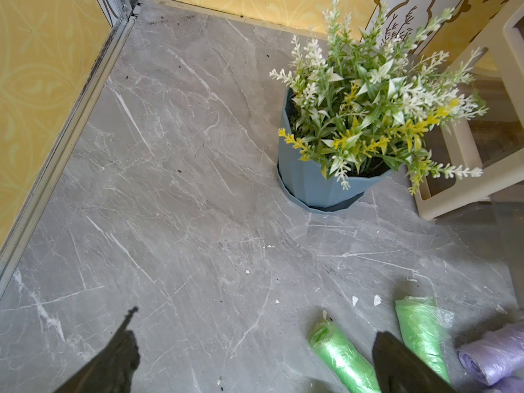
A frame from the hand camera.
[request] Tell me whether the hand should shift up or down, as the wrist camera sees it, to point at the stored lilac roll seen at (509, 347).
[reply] down
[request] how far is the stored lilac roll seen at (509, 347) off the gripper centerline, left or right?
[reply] right by 287 millimeters
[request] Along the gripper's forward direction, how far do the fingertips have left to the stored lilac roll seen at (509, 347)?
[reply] 111 millimeters
